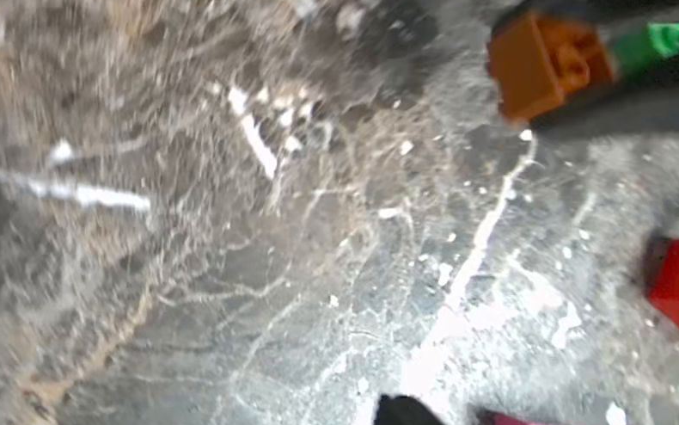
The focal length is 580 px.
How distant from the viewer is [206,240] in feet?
0.786

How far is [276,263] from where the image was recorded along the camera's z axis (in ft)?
0.826

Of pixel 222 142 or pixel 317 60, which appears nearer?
pixel 222 142

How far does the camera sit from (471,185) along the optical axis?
0.294 m

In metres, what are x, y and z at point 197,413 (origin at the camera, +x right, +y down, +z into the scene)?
(-0.055, 0.072, 0.233)

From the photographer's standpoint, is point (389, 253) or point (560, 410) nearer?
point (389, 253)

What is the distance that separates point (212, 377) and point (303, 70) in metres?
0.127

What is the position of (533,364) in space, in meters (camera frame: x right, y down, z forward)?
(0.072, 0.055, 0.298)

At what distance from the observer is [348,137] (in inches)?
10.66

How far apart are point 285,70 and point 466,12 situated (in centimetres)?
9.7

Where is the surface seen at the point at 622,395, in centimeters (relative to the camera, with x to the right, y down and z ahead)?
(10.7, 6.6, 31.4)

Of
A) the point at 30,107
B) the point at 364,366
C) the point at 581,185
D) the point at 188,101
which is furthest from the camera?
the point at 581,185

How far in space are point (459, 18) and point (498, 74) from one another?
80mm

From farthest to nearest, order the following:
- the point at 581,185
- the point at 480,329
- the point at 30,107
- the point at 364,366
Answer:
1. the point at 581,185
2. the point at 480,329
3. the point at 364,366
4. the point at 30,107

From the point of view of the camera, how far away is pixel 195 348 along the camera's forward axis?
23.5cm

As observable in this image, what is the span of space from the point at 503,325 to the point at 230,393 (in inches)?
4.74

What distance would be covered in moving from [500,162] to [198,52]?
0.144m

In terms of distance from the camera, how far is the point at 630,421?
12.36 inches

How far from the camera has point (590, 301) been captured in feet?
1.027

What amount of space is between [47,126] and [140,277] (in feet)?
0.225

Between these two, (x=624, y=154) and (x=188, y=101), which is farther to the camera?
(x=624, y=154)

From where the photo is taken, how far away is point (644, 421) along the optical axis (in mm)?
317

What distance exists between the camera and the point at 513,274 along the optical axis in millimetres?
298
